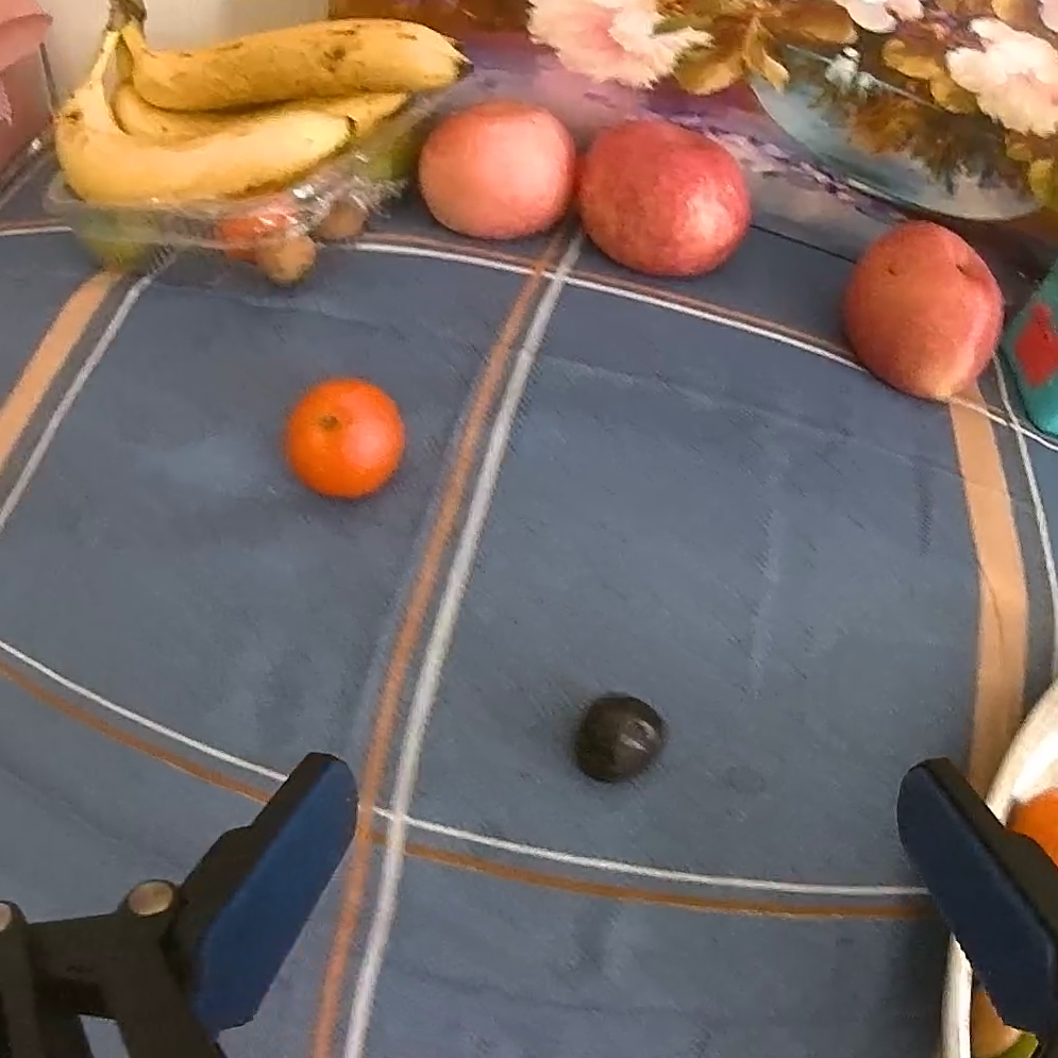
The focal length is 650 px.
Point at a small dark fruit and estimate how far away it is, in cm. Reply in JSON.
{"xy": [619, 736], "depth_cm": 17.2}
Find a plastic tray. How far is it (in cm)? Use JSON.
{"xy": [182, 224], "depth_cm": 19.2}
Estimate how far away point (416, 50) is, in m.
0.185
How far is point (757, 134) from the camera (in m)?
0.266
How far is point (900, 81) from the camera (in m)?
0.225
